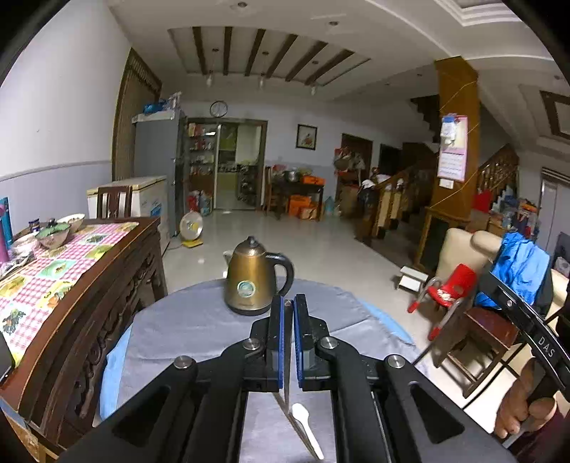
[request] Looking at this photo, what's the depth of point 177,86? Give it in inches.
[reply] 116.0 inches
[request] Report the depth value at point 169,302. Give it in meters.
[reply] 0.642 meters
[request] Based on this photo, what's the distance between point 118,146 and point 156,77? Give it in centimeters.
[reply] 169.4 centimeters
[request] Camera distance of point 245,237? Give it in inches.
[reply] 119.6 inches
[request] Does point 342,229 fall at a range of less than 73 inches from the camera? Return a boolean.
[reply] False
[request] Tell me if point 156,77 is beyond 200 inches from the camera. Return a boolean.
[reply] False
